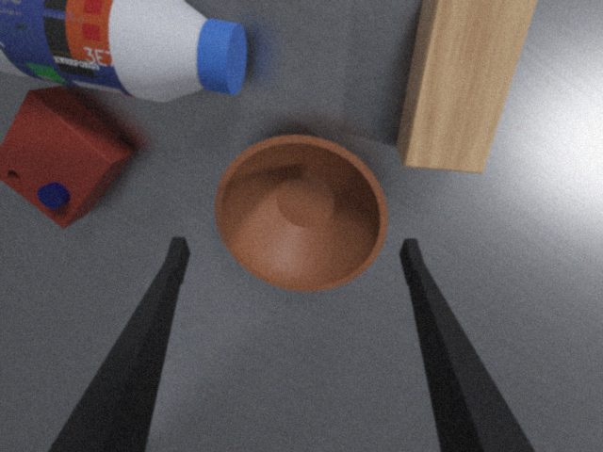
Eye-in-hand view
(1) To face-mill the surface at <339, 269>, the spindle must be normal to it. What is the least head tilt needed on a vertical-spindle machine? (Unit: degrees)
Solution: 58
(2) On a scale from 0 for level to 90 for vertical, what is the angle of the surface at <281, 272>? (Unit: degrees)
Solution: 57
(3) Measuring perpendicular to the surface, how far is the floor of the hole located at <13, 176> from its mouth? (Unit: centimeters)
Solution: 0.5
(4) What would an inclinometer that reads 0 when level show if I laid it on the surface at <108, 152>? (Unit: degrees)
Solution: 89
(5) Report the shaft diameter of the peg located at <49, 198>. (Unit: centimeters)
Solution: 1.5
